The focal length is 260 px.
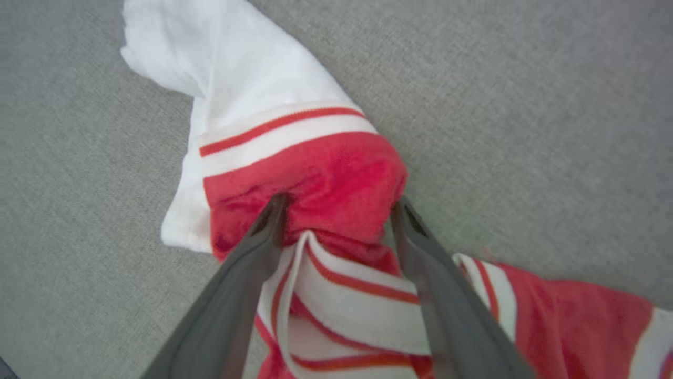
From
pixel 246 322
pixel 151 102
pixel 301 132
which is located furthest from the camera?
pixel 151 102

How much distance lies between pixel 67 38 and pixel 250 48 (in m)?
0.11

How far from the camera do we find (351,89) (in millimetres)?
110

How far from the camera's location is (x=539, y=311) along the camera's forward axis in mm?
93

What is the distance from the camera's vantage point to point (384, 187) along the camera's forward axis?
0.09 meters

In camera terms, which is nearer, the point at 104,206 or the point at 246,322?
the point at 246,322

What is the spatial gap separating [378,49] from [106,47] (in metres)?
0.13

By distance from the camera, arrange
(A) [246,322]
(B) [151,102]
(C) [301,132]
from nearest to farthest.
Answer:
(A) [246,322]
(C) [301,132]
(B) [151,102]

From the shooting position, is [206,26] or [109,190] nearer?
[206,26]

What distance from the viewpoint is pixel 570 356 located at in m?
0.10

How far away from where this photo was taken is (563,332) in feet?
0.32

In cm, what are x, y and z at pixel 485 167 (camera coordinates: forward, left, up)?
(10.6, -6.3, 0.8)

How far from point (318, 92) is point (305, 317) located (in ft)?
0.28

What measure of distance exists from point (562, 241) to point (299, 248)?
109mm

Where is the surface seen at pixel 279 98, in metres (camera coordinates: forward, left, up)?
(0.098, 0.021, 0.034)

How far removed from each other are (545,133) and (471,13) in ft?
0.20

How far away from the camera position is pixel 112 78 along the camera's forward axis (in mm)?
121

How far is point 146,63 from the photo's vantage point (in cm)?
10.2

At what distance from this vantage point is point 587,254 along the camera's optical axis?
4.05 inches

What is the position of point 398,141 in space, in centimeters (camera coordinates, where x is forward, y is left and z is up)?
(10.9, -2.7, 1.9)

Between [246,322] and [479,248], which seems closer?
[246,322]

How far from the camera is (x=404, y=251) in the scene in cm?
8.3

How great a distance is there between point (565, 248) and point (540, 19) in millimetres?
98
